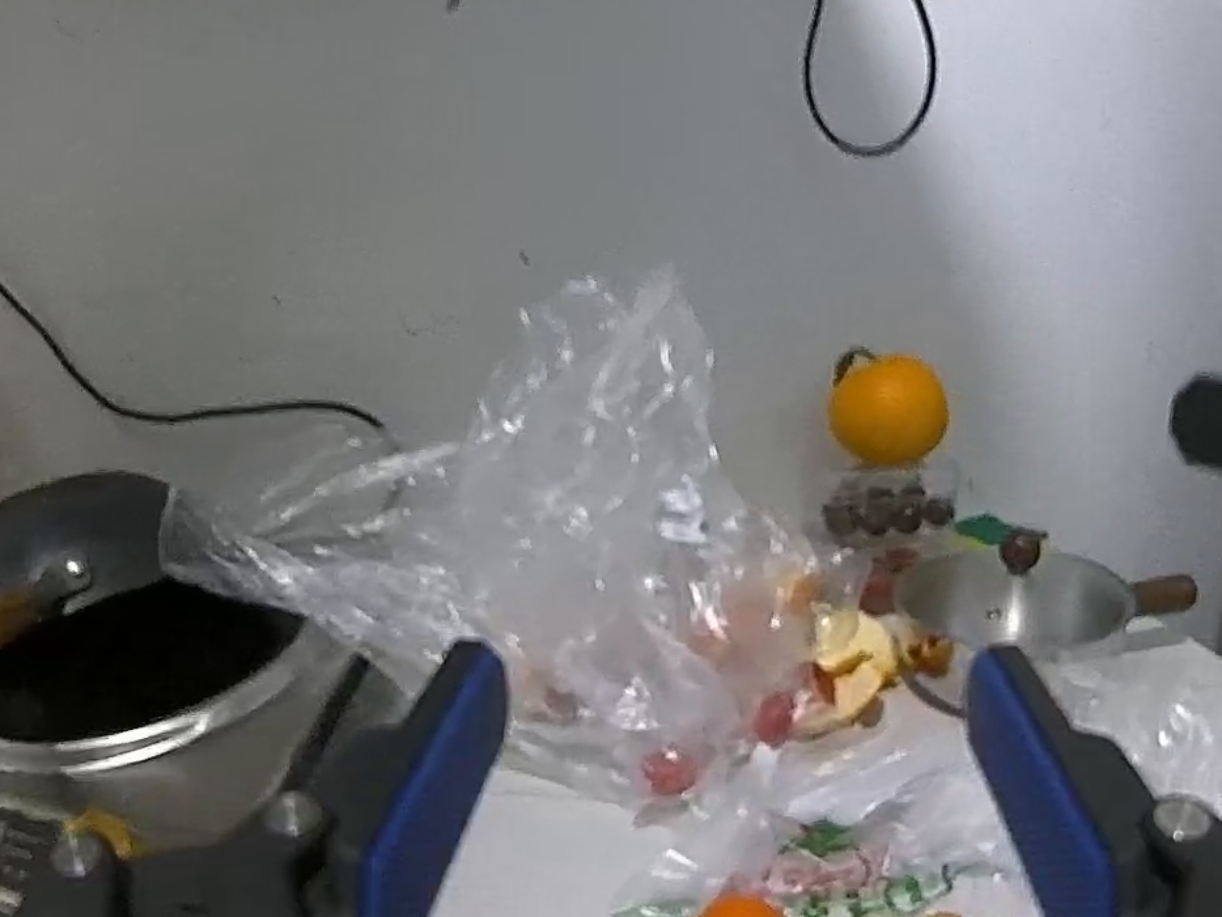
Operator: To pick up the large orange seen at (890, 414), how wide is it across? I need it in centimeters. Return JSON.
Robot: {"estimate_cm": 9.6}
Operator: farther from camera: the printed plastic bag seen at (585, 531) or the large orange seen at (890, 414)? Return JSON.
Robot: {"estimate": "large orange"}
